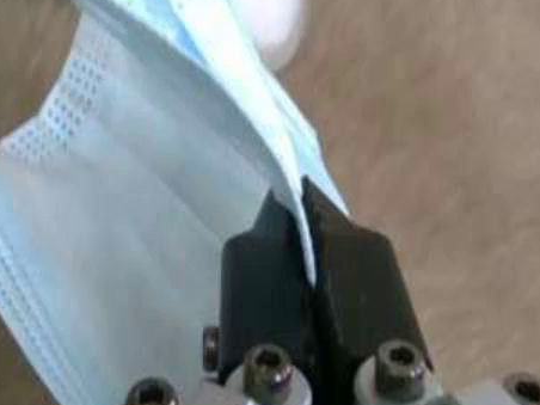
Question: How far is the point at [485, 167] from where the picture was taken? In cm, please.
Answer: Its depth is about 37.7 cm.

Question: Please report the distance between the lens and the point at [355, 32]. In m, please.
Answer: Maybe 0.370 m.

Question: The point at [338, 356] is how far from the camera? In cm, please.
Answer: About 10.1 cm.

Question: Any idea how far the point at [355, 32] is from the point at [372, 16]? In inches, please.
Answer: 1.2 in or so.

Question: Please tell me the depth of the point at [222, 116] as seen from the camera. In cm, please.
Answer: 14.1 cm or so.

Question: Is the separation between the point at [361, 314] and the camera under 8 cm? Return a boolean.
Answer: False

